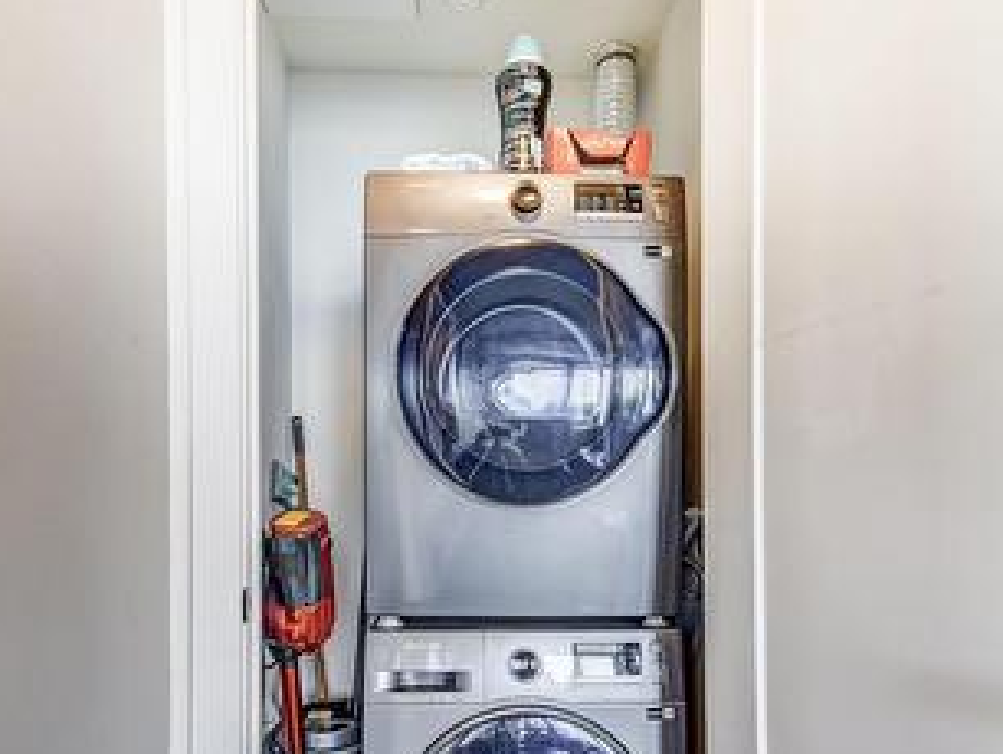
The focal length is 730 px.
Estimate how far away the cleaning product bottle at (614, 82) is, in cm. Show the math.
Endpoints: (614, 42), (613, 133)
Physical size: about 26.4 cm
Apparent size = sqrt((614 - 613)^2 + (133 - 42)^2) = 91 px
Depth = focal length * physical size / apparent size = 730 * 26.4 / 91 = 211.8 cm
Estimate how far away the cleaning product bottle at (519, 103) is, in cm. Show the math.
Endpoints: (522, 35), (522, 172)
Physical size: about 32.1 cm
Apparent size = 172 - 35 = 137 px
Depth = focal length * physical size / apparent size = 730 * 32.1 / 137 = 171.0 cm
